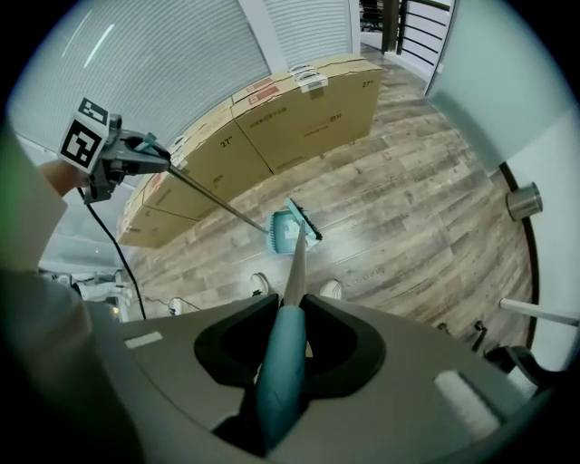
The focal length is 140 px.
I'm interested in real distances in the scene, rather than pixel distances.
Please estimate how far the spot at pixel (365, 118) lies from the spot at pixel (279, 186). Reply in plain English.

The vector from the spot at pixel (365, 118) to the spot at pixel (279, 186) has a length of 25.7 inches.

Need depth of the spot at pixel (311, 130) from the camera. Reply in plain English.

From where the picture was taken, the spot at pixel (311, 130) is about 23.4 inches away.

Is the spot at pixel (339, 216) less than 20 inches out from the lens? (yes/no)

no

What is the Euclidean distance between the spot at pixel (311, 130) and the spot at pixel (192, 148)? Reply in plain English.

The vector from the spot at pixel (311, 130) to the spot at pixel (192, 148) has a length of 22.1 inches.

How far apart are the spot at pixel (275, 236) and the spot at pixel (332, 157) in real space, point to point? Reply in plain English.

distance from the spot at pixel (275, 236) to the spot at pixel (332, 157) is roughly 23.5 inches

Camera-to-spot at pixel (279, 186) range? Reply in plain English.

As far as I can tell, the spot at pixel (279, 186) is 32.7 inches from the camera.

What's the distance to the spot at pixel (332, 157) from the camera position? Reply in plain English.

In camera coordinates, the spot at pixel (332, 157) has a depth of 30.5 inches.

